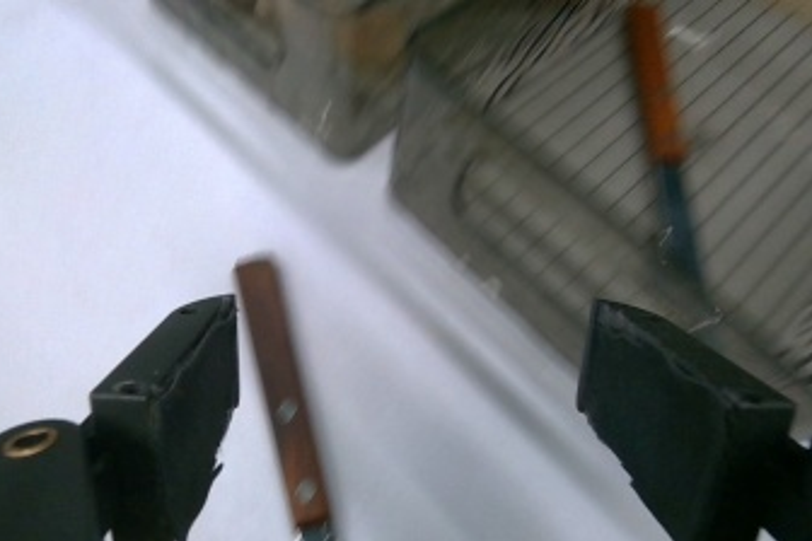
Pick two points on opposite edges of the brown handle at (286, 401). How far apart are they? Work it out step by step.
True size ≈ 9.5 cm
Endpoints: (254, 262), (315, 526)
Size in the image = √((315 − 254)² + (526 − 262)²) = 271 px
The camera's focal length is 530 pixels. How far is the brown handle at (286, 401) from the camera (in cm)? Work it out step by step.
Depth = focal length × true size ÷ size in the image = 530 × 9.5 ÷ 271 = 18.6 cm
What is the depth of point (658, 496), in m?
0.08
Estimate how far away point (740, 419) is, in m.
0.06
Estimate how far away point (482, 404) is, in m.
0.19
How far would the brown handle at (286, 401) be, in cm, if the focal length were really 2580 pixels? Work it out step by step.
Depth = focal length × true size ÷ size in the image = 2580 × 9.5 ÷ 271 = 90.4 cm
